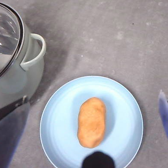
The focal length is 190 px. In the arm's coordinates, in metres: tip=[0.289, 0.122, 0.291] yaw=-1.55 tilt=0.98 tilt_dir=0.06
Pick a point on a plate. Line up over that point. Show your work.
Plate: pixel (126, 112)
Where the gripper would land: (101, 163)
Gap right in the image ≈ 0.053 m
Gap up in the image ≈ 0.091 m
Image right, in the arm's axes = (cos(yaw), sin(yaw)) = (cos(-1.55), sin(-1.55)) = (0.021, -1.000)
Image up, in the arm's axes = (-sin(yaw), cos(yaw)) = (1.000, 0.021)
Move = gap right × image right + gap up × image up = 0.053 × (0.021, -1.000) + 0.091 × (1.000, 0.021) = (0.092, -0.051) m
Goal = tip + move = (0.289, 0.122) + (0.092, -0.051) = (0.381, 0.071) m
Distance to move = √(0.092² + (-0.051)²) = 0.105 m
Already lined up (within 0.02 m)? 0.105 ≥ 0.02, so no
